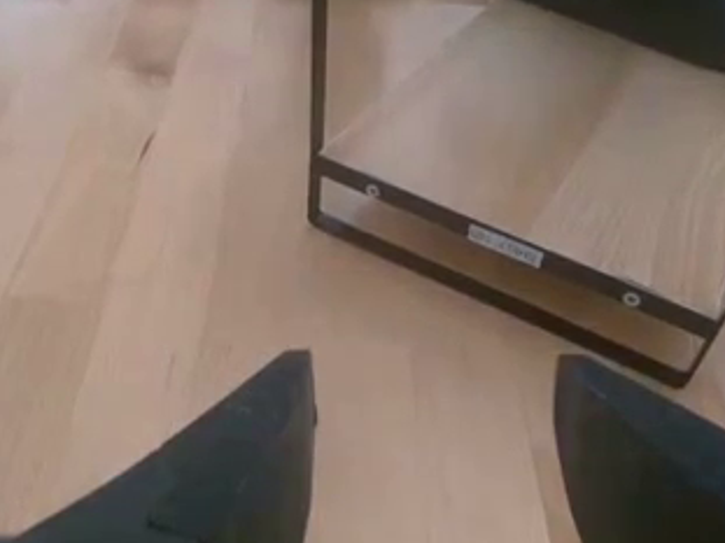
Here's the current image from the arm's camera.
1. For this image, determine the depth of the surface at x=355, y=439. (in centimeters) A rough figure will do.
The camera is 31 cm from the surface at x=355, y=439.
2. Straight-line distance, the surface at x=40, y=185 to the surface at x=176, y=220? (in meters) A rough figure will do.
That's roughly 0.08 m.
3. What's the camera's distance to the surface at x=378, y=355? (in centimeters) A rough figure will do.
Depth: 34 cm.
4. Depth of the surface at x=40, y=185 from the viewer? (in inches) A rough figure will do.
About 16 in from the camera.
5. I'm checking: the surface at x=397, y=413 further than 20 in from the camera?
no
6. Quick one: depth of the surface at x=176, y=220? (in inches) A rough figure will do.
The depth is 16 in.
